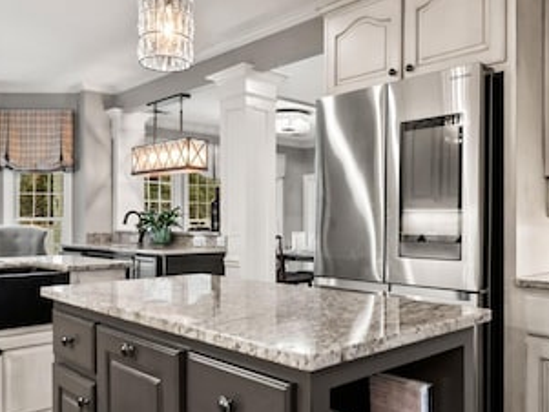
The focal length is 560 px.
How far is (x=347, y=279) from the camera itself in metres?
2.79

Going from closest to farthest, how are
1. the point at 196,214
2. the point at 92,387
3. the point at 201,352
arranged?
the point at 201,352, the point at 92,387, the point at 196,214

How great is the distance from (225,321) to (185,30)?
4.30 feet

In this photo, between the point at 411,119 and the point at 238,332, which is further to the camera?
the point at 411,119

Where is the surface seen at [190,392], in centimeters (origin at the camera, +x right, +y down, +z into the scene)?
(-19, 43, 126)

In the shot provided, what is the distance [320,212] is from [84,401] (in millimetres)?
1602

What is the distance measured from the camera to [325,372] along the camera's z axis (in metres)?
1.03

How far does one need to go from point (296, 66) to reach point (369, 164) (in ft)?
7.34

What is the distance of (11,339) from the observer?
8.89 ft

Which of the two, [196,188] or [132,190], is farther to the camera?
[196,188]

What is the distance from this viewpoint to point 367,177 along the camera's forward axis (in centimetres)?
272

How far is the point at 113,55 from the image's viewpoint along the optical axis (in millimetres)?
4859

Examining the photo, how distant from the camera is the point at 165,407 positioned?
52.3 inches

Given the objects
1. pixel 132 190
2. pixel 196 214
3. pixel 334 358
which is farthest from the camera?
pixel 196 214

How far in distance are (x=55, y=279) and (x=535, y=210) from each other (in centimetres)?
238

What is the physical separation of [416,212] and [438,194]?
0.43ft

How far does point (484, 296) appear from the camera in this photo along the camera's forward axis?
234 cm

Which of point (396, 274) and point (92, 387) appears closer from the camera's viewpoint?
point (92, 387)

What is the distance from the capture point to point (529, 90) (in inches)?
95.5

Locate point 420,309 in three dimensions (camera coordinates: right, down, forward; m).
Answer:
(0.38, 0.27, 1.46)

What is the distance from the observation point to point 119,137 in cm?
595

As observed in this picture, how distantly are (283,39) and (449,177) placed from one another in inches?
80.8

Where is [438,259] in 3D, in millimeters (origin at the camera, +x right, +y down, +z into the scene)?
(722, 240, 2455)
